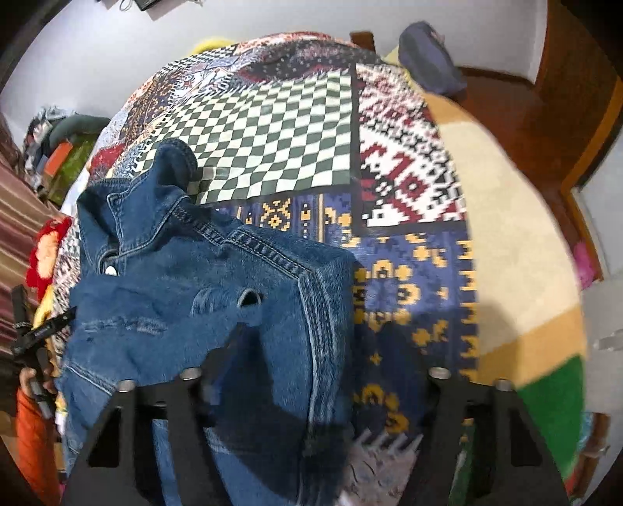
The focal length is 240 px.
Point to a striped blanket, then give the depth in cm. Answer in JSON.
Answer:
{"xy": [518, 249], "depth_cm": 10.6}

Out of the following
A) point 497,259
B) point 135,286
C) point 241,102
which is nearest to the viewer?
point 497,259

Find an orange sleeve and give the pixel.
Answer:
[35, 440]

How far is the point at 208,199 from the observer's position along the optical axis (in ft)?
0.65

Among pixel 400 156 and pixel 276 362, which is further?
pixel 400 156

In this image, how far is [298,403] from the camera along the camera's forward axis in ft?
0.30

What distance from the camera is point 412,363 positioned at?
0.08m

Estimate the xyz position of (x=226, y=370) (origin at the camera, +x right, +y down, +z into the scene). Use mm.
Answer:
(-33, 41, 80)

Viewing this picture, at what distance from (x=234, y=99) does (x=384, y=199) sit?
0.25 m

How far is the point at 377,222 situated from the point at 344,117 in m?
0.12

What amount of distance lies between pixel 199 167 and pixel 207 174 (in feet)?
0.04

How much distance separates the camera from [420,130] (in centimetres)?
15.8

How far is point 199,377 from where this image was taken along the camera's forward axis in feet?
0.24

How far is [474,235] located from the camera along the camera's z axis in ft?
0.40

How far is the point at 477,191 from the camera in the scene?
12.8 cm

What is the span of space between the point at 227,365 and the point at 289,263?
3.00 inches

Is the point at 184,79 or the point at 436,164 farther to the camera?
the point at 184,79

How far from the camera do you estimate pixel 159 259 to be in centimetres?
17.4

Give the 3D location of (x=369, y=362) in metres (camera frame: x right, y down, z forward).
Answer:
(0.030, 0.055, 0.121)
